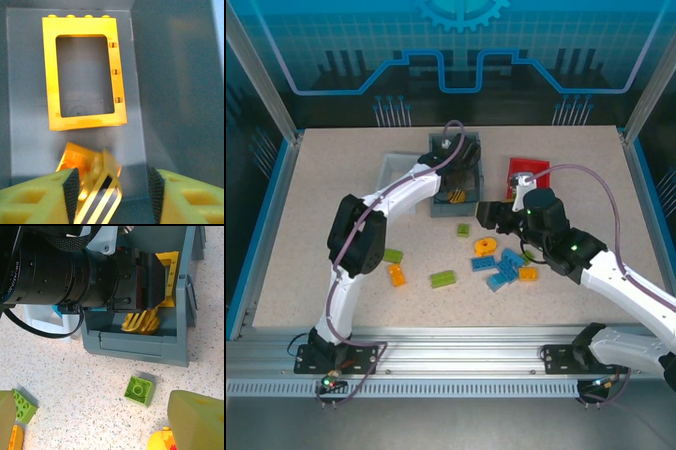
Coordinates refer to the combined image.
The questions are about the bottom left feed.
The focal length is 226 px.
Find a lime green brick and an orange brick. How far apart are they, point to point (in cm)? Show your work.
Lime green brick: at (139, 389), depth ≈ 31.5 cm
Orange brick: at (15, 439), depth ≈ 35.4 cm
Offset across the image ≈ 20.9 cm
Depth offset = 35.4 - 31.5 = 3.9 cm
Total distance = √(offset across the image² + depth offset²) = √(20.9² + 3.9²) = 21.3 cm
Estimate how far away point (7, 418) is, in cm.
8.6
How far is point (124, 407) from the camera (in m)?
0.326
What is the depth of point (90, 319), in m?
0.353
